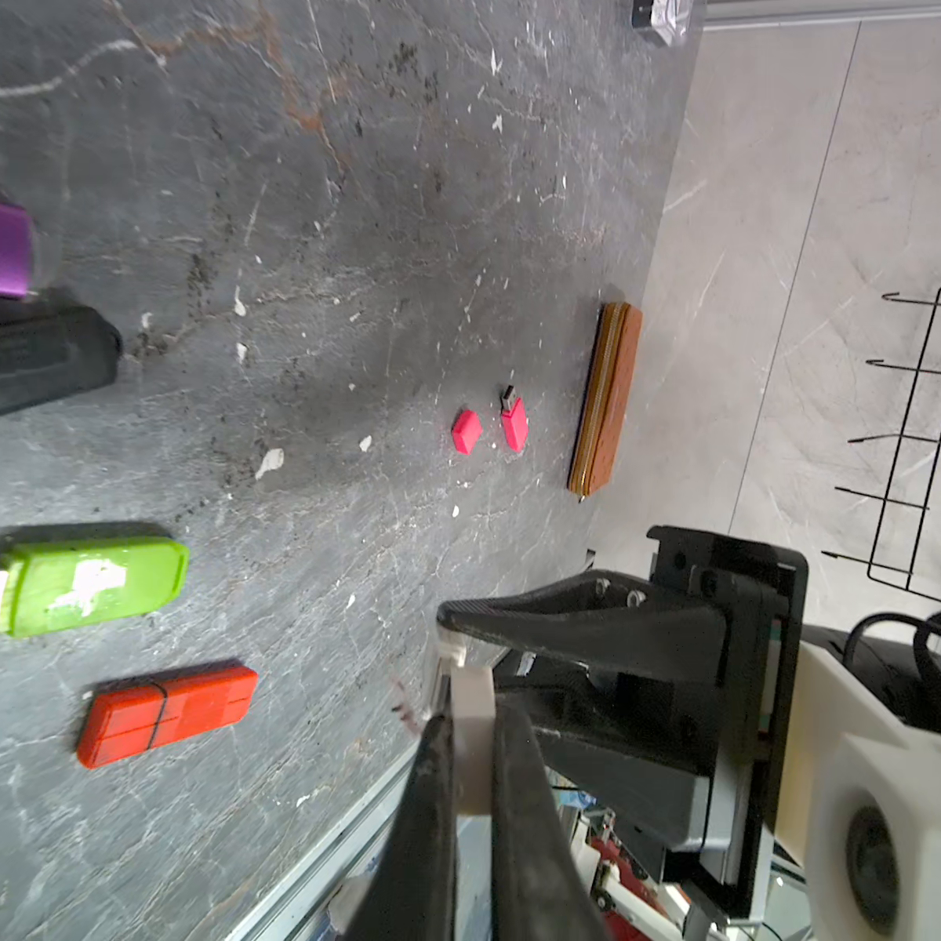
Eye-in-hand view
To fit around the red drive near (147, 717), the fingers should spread 20 mm.
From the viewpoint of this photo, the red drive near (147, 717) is 151 mm away.
